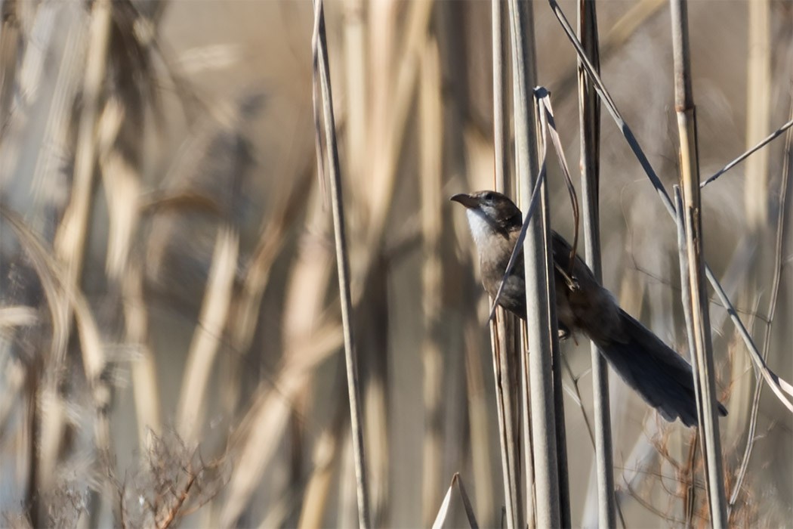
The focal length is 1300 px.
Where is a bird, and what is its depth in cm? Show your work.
Position in the image: (582, 307)
Edges: (454, 196), (725, 415)
Size in the image = √((725 − 454)² + (415 − 196)²) = 348 px
Real size ≈ 22.0 cm
Distance from the camera = focal length × real size / size in the image = 1300 × 22.0 / 348 = 82.2 cm
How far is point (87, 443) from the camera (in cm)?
96.1
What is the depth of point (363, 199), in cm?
96.8
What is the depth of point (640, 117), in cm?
109.2
